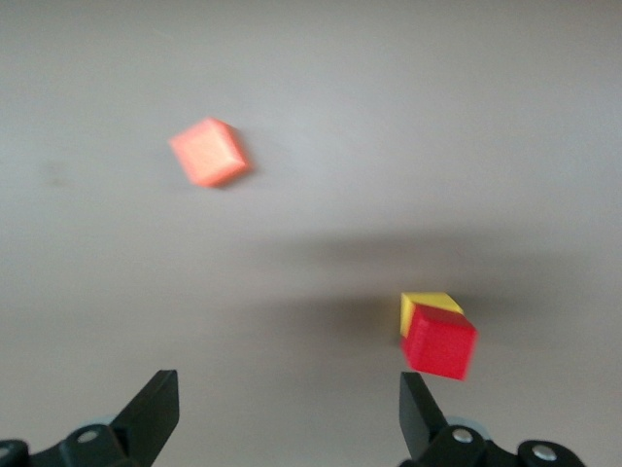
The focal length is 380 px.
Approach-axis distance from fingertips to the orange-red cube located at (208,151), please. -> 21 cm
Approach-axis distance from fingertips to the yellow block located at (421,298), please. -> 24 cm
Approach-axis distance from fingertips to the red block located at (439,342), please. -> 15 cm
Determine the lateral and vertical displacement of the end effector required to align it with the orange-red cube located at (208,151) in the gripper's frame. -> left by 9 cm, up by 13 cm
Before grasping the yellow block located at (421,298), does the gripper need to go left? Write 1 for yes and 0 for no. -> 0
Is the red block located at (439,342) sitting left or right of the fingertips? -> right
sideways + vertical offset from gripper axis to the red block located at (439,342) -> right by 12 cm, down by 4 cm
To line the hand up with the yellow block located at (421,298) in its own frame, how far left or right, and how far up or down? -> right by 12 cm, down by 2 cm
